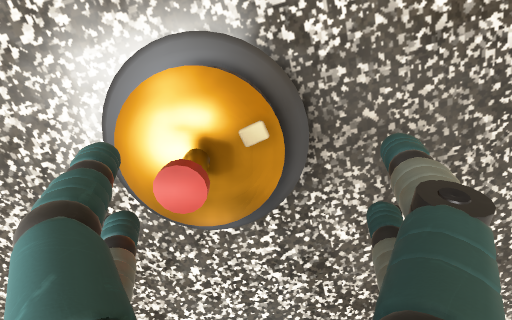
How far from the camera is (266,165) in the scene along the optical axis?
168mm

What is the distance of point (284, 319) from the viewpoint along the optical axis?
11.57 inches

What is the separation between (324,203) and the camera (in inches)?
9.47

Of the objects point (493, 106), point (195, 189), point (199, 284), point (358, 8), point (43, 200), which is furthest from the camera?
point (199, 284)

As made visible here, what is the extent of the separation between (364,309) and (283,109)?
24.7cm

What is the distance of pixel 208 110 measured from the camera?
0.503 feet

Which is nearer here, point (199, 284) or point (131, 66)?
point (131, 66)

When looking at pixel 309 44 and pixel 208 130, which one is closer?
pixel 208 130

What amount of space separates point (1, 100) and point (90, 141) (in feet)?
0.232

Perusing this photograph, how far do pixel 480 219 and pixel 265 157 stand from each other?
0.114 m

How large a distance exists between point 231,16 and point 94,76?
0.371ft

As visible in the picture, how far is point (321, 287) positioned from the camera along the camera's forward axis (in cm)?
27.7

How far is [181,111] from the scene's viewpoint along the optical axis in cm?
15.3

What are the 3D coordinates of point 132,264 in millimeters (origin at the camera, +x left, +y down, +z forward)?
(50, 42, 107)

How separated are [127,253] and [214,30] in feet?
0.512

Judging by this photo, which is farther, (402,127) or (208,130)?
(402,127)

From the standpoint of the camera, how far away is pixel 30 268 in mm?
51

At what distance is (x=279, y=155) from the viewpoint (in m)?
0.170

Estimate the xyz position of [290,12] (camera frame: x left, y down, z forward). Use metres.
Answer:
(-0.024, -0.104, 0.185)

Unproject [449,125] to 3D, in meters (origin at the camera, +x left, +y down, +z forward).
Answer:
(-0.158, -0.028, 0.215)

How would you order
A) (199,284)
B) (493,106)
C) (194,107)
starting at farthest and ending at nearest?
(199,284)
(493,106)
(194,107)

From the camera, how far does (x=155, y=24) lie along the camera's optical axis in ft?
0.616

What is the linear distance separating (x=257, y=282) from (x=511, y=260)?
257mm
